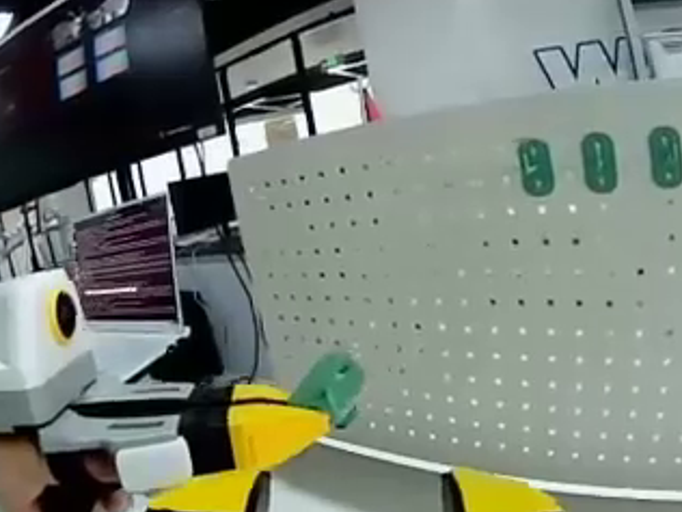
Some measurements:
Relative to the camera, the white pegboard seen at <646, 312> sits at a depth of 29.6 centimetres.
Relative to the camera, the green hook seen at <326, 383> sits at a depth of 20.3 centimetres.
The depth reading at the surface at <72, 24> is 62.2 centimetres.
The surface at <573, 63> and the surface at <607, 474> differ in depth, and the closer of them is the surface at <607, 474>.
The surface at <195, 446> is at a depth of 17.1 centimetres.
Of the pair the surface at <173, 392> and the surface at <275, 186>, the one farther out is the surface at <275, 186>.
